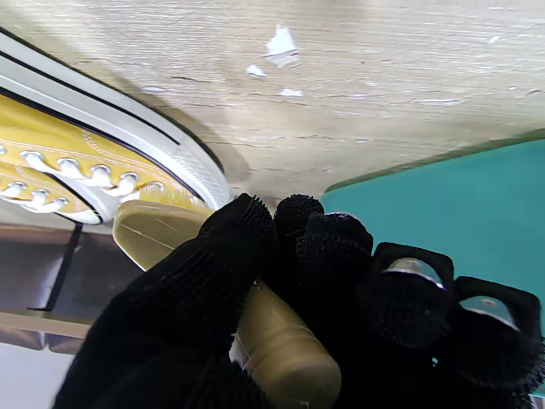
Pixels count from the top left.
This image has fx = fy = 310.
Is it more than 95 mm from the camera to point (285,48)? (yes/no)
Yes

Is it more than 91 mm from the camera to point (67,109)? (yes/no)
Yes

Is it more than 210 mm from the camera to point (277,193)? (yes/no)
Yes

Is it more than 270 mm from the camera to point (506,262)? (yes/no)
No

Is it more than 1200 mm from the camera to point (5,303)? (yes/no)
No

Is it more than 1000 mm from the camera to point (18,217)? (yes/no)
No

